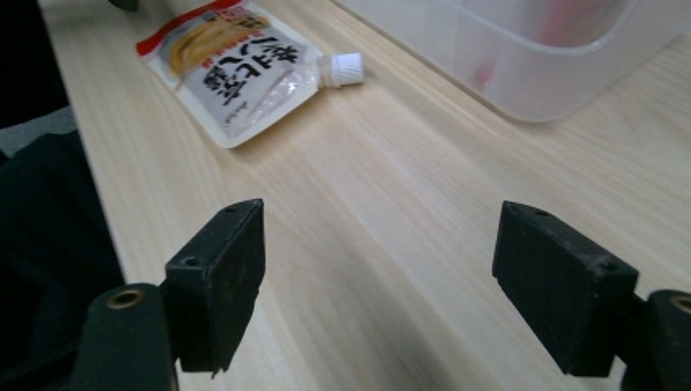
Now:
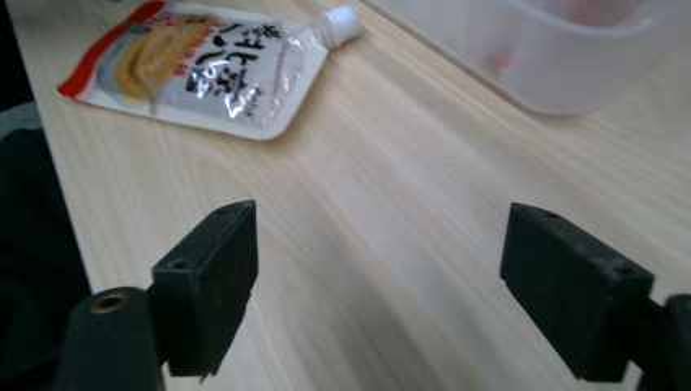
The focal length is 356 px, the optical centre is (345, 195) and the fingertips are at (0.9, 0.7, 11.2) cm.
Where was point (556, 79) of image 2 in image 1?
[531, 90]
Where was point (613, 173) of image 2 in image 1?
[583, 173]
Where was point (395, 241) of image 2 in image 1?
[392, 231]
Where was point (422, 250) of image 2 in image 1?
[416, 238]
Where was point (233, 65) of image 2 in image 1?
[239, 74]
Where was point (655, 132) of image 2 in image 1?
[620, 138]
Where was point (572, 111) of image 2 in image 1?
[548, 119]
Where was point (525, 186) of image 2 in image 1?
[506, 183]
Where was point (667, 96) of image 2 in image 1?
[630, 108]
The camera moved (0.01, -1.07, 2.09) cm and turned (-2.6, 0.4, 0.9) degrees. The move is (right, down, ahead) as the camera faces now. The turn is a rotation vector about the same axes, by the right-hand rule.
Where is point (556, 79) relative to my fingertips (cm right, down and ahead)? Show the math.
Match in image 1: (531, 90)
Lens distortion: small
Without the rotation = (531, 90) rotated by (2.6, -0.4, -0.9) degrees = (529, 70)
Parallax in x = 529 - 556 = -27 px
Pixels from centre = 529 - 345 = 184 px
Depth = (focal length * move right - pixels from centre * move ahead) / parallax = (356 * 0.01 - 184 * 2.09) / (-27) = (3.56 - 384.56) / (-27) = -381 / (-27) = 14.1 cm
Right of the camera: about 8.5 cm
Down from the camera: about -4.7 cm
From the fingertips = (right, down, depth) - fingertips = (8.5, -4.7, 14.1) - (0.9, 0.7, 11.2) = (7.6, -5.4, 2.9) cm
If I closed now, would that point be between the fingertips? no
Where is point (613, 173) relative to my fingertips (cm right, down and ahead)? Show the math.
Match in image 1: (583, 173)
Lens distortion: small
Without the rotation = (583, 173) rotated by (2.6, -0.4, -0.9) degrees = (580, 153)
Parallax in x = 580 - 613 = -33 px
Pixels from centre = 580 - 345 = 235 px
Depth = (focal length * move right - pixels from centre * move ahead) / parallax = (356 * 0.01 - 235 * 2.09) / (-33) = (3.56 - 491.15) / (-33) = -487.59 / (-33) = 14.8 cm
Right of the camera: about 11.3 cm
Down from the camera: about -0.9 cm
From the fingertips = (right, down, depth) - fingertips = (11.3, -0.9, 14.8) - (0.9, 0.7, 11.2) = (10.4, -1.6, 3.6) cm
If I closed now, would that point be between the fingertips? no
